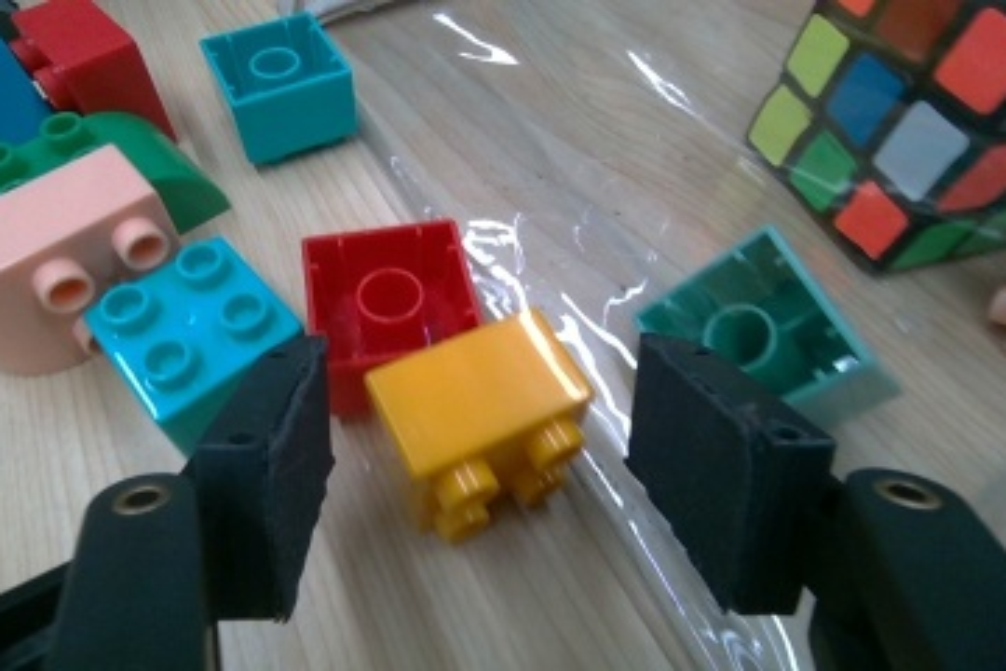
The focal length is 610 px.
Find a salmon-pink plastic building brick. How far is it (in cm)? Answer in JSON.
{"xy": [4, 272], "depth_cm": 10.8}
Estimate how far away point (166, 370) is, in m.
0.112
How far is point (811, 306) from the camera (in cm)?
10.6
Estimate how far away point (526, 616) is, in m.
0.106
